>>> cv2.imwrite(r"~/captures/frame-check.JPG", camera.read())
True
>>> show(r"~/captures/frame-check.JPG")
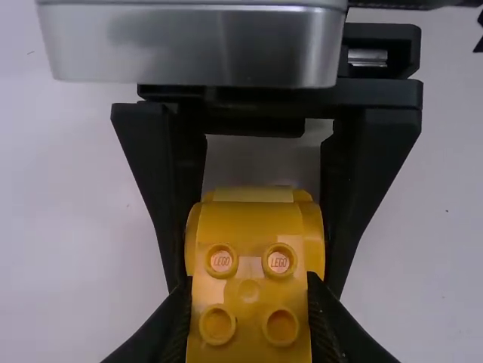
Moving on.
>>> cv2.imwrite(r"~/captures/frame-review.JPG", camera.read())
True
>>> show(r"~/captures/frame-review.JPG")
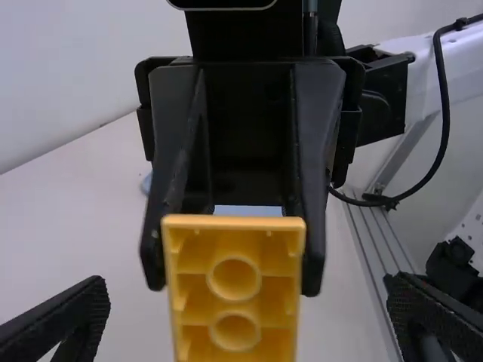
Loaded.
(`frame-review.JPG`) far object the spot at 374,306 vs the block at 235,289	spot at 374,306
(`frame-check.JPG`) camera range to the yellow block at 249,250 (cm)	8.3
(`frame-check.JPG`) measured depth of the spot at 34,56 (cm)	20.6
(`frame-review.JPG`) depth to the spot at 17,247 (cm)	36.9
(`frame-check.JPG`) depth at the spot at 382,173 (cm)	9.1
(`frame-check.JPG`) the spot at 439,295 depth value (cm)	12.6
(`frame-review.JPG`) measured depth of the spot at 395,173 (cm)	90.5
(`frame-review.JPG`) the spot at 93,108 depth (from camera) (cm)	67.0
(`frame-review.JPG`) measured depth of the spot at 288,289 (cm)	6.6
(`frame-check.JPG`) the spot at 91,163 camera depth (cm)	16.7
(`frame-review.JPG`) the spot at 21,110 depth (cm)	47.8
